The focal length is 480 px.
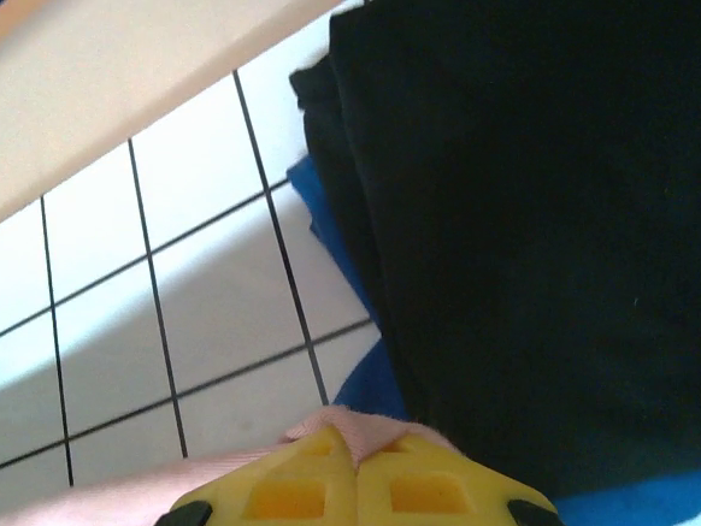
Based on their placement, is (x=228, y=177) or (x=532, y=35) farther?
(x=228, y=177)

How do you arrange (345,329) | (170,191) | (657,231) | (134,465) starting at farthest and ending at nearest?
(170,191) > (134,465) > (345,329) > (657,231)

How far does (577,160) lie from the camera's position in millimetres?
188

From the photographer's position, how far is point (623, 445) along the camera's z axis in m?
0.164

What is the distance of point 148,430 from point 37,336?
0.135 m

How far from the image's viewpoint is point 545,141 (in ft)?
0.637

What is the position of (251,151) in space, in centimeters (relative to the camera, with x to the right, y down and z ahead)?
(-6.4, -7.2, 30.6)

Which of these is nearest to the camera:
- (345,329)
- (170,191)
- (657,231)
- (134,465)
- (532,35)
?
(657,231)

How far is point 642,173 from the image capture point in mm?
179

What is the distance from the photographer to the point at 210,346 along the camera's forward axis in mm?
289

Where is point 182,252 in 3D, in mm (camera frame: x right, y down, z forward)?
(-111, -7, 313)

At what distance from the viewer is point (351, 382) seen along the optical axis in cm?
24.0

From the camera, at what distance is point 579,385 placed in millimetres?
172

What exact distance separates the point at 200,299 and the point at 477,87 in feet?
0.660

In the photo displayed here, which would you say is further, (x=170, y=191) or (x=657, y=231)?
(x=170, y=191)

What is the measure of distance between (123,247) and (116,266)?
0.015m

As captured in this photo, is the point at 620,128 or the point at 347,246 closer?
the point at 620,128

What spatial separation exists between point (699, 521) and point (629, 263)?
105mm

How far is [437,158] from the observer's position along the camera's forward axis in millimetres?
208

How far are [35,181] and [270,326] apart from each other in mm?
246

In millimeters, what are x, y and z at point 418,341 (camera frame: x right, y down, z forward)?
(27, 32, 193)

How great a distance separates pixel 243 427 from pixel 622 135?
0.234 meters

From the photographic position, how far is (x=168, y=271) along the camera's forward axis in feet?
1.031
